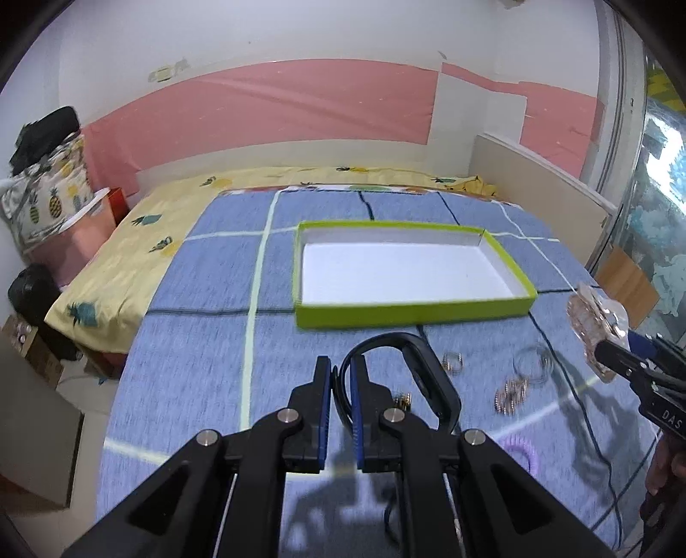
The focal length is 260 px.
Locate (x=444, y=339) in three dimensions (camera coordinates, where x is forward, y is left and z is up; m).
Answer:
(0.242, -0.103, -0.043)

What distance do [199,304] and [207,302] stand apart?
10mm

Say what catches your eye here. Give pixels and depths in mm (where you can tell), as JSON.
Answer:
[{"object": "green box", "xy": [412, 313], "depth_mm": 243}, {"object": "bedspread", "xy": [202, 344], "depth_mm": 223}, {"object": "black band", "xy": [422, 374]}]

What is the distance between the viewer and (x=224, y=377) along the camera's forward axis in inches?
7.91

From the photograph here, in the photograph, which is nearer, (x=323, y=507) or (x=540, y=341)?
(x=323, y=507)

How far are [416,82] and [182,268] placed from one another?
56.04 inches

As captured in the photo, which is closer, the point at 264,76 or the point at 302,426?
the point at 302,426

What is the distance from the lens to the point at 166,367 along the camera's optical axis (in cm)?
19.9

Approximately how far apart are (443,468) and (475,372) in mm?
183

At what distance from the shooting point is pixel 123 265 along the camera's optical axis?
70.3cm

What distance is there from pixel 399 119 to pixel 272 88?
68.2 cm

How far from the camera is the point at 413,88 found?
102.9cm

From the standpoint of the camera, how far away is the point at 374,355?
0.23 metres

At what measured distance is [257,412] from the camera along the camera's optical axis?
0.18m

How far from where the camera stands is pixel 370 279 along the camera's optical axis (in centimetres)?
30.1

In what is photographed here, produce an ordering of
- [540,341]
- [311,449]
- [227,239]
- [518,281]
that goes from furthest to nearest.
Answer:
[227,239]
[518,281]
[540,341]
[311,449]

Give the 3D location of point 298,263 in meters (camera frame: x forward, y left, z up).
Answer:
(0.284, 0.044, 0.034)

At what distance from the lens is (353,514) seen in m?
0.13
